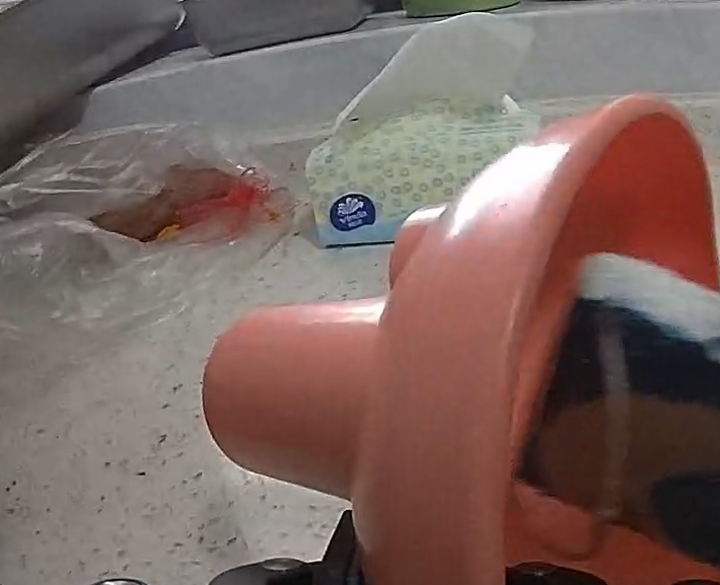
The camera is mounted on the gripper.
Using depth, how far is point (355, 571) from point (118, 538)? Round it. 18 centimetres
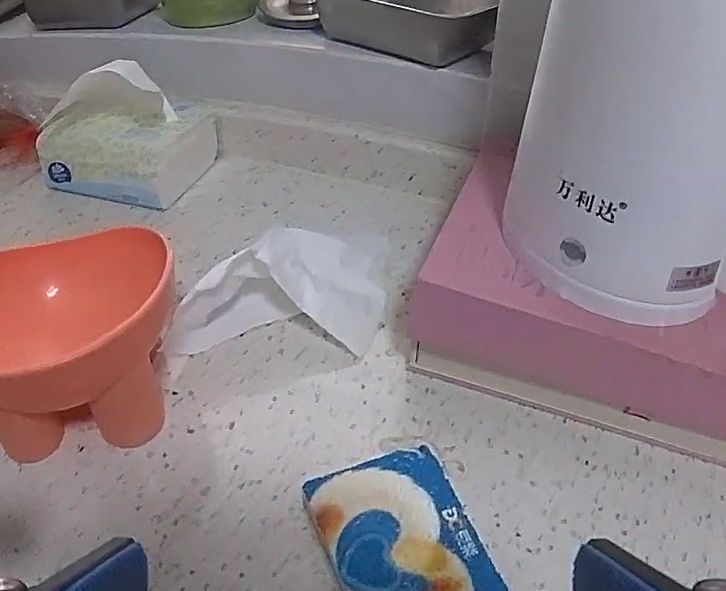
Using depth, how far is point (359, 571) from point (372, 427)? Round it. 9 centimetres
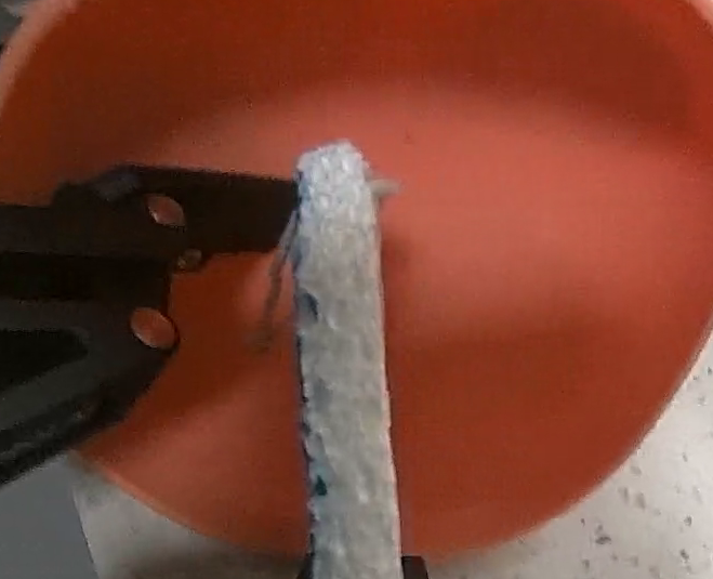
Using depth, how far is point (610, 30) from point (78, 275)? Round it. 9 centimetres
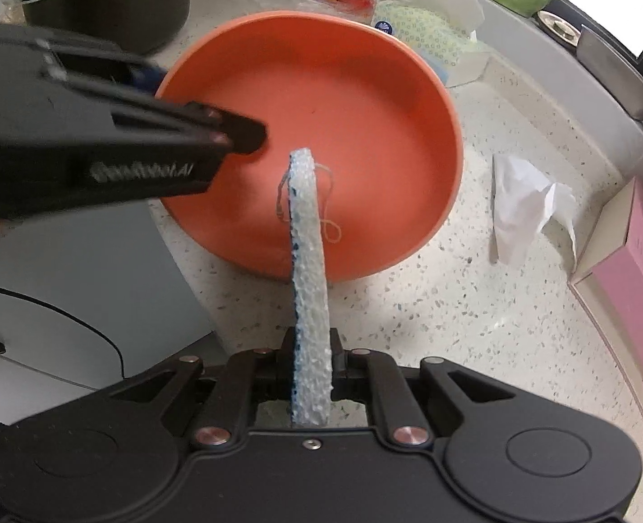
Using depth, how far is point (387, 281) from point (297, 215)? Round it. 11 centimetres
